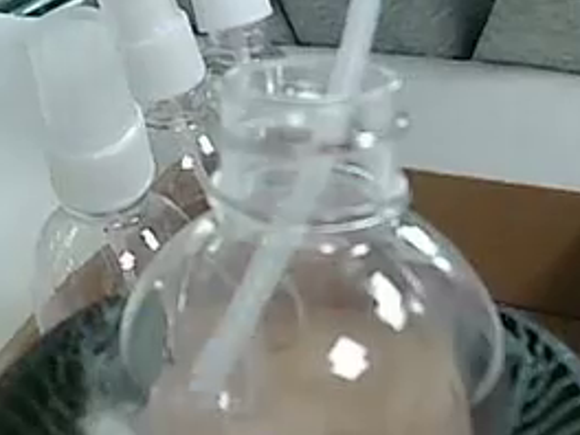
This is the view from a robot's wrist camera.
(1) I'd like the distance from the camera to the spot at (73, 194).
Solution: approx. 23.9cm
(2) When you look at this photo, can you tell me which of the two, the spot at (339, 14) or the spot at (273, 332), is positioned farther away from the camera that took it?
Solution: the spot at (339, 14)
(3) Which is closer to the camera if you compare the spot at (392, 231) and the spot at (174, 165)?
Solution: the spot at (392, 231)
